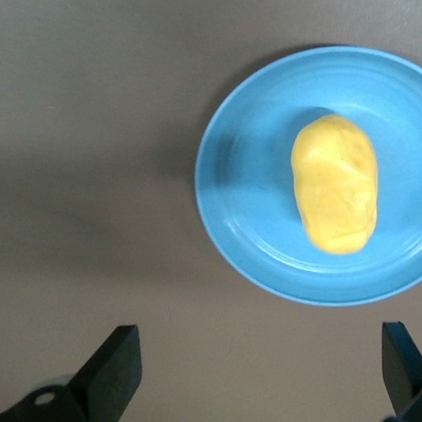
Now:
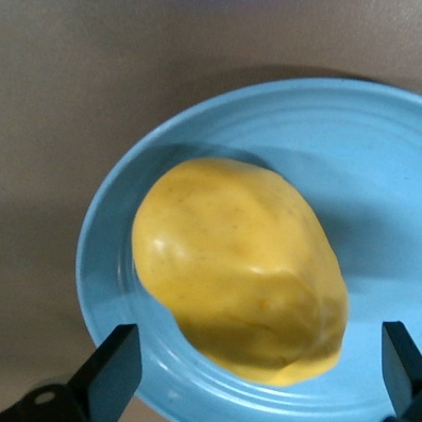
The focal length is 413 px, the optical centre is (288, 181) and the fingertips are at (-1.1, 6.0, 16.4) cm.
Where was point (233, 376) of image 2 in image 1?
[313, 248]
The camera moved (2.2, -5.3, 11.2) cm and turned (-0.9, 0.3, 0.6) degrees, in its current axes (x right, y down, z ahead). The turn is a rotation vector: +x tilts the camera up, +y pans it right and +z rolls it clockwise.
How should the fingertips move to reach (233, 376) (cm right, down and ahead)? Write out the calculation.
In image 1: (313, 248)
Lens distortion: small
Without the rotation = (313, 248) rotated by (0.9, -0.3, -0.6) degrees = (311, 241)
Parallax in y = 241 − 376 = -135 px
Pixels from centre = 241 − 181 = 60 px
Depth = (focal length × move down − pixels from centre × move ahead) ÷ parallax = (413 × (-5.3) − 60 × 11.2) ÷ (-135) = (-2188.9 − 672) ÷ (-135) = -2860.9 ÷ (-135) = 21.2 cm
Right of the camera = (x − centre x) × depth ÷ focal length = (233 − 288) × 21.2 ÷ 413 = -2.8 cm
Down from the camera = (y − centre y) × depth ÷ focal length = (376 − 181) × 21.2 ÷ 413 = 10.0 cm
Offset = (right, down, depth) − fingertips = (-2.8, 10.0, 21.2) − (-1.1, 6.0, 16.4) = (-1.7, 4.0, 4.8) cm
If I closed now, would that point be between the fingertips? no
